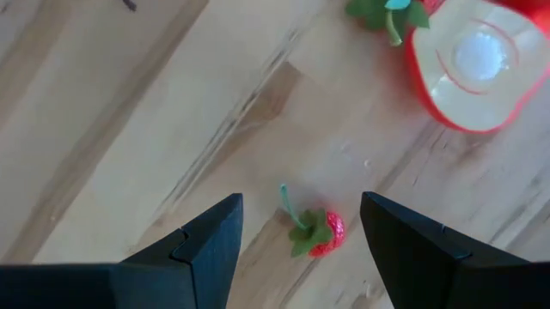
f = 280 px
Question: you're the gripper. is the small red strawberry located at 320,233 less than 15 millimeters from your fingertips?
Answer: No

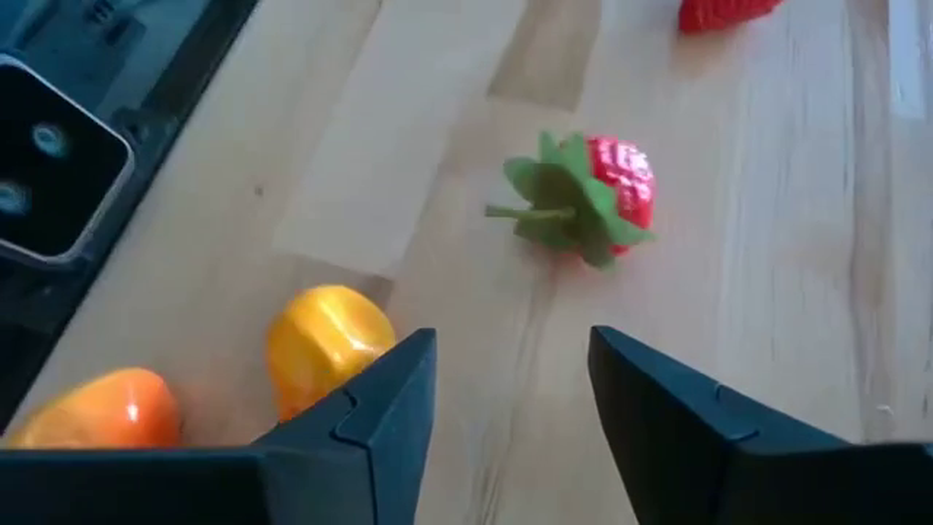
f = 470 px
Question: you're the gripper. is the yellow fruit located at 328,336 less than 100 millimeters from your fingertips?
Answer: Yes

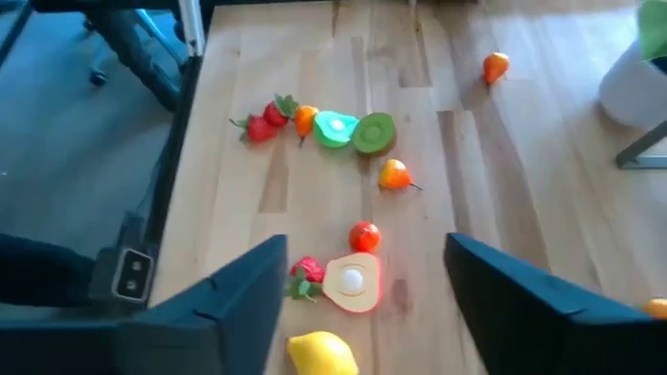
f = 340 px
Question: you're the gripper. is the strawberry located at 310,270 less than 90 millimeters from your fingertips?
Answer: No

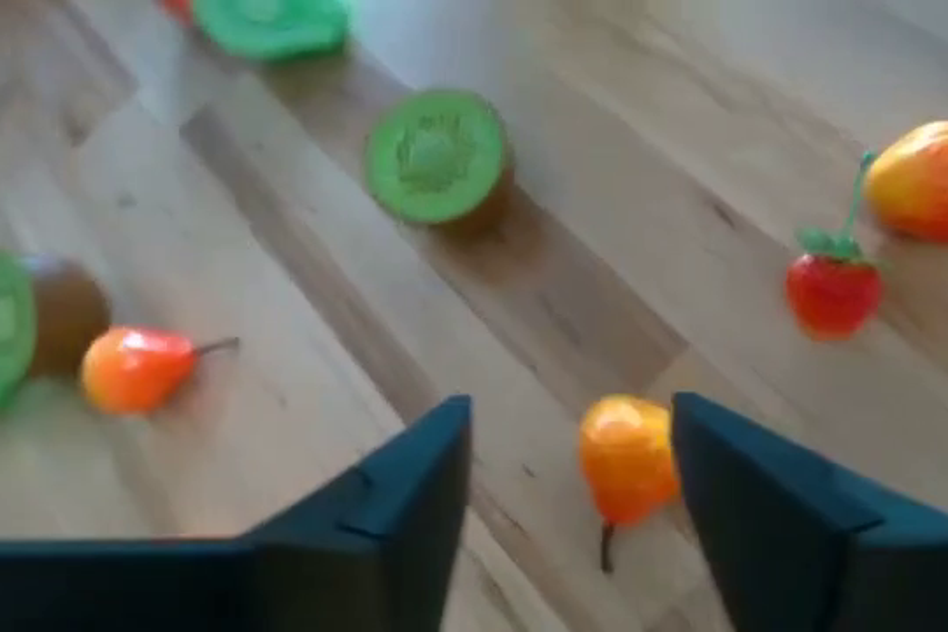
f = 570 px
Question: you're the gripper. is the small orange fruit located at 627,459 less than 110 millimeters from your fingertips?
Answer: Yes

